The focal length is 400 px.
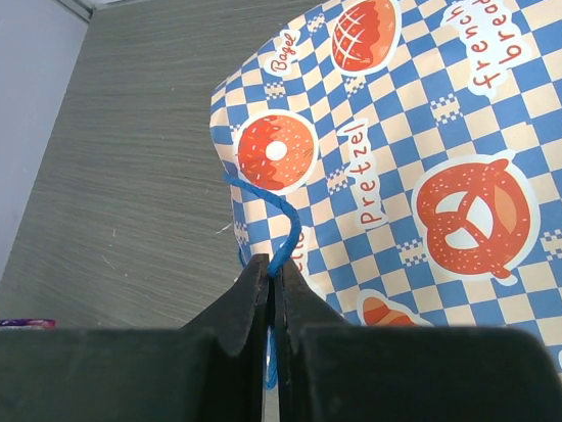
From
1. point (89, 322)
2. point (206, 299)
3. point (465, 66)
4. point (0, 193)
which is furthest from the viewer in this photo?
point (0, 193)

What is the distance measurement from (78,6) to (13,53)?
145 millimetres

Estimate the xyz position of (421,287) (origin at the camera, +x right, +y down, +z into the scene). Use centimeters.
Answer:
(6.4, 3.5, 18.3)

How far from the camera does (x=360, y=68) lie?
208mm

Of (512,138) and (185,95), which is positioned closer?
(512,138)

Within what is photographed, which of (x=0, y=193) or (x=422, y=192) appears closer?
(x=422, y=192)

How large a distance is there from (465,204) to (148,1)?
63.5 cm

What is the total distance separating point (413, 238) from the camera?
0.187 metres

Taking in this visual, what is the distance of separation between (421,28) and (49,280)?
23.31 inches

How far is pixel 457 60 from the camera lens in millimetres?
187

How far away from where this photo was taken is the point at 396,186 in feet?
0.625

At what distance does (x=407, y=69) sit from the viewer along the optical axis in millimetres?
196

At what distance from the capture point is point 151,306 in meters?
0.469

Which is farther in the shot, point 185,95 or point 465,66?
point 185,95

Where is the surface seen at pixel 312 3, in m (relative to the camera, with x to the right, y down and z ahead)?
(0.036, -0.240, 0.465)

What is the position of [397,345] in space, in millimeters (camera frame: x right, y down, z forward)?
(10, 11, 34)

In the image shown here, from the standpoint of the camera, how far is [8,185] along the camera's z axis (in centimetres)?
68.0

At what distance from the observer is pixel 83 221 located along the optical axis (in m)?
0.576

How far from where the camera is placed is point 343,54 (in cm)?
21.6

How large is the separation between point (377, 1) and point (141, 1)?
0.556 m

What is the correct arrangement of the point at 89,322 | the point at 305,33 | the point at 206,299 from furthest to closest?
1. the point at 89,322
2. the point at 206,299
3. the point at 305,33

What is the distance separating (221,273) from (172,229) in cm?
9.6

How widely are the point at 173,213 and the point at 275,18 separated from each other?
0.873 feet
